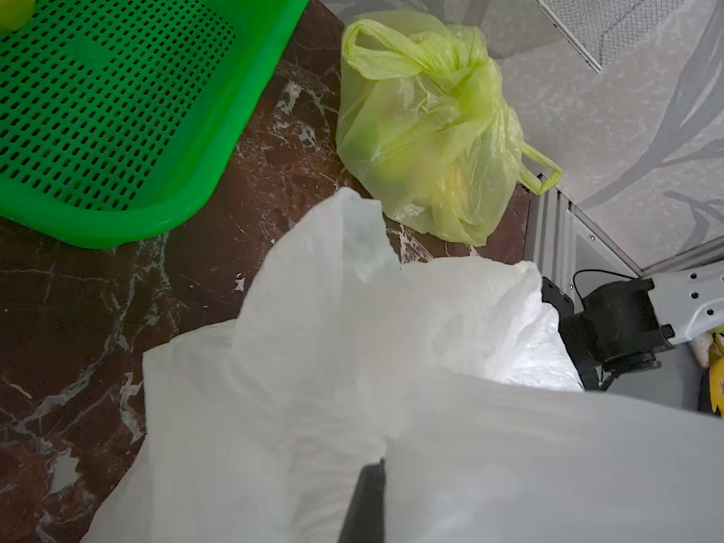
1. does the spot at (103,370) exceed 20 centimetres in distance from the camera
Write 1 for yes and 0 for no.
1
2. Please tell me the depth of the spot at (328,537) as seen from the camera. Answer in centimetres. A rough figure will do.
14 centimetres
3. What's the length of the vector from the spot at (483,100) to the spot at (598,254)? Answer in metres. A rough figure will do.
0.46 metres
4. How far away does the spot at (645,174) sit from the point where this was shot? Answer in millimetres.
648 millimetres
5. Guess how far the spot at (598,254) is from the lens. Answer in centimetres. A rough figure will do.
72 centimetres
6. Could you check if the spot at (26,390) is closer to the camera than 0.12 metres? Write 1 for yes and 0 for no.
0
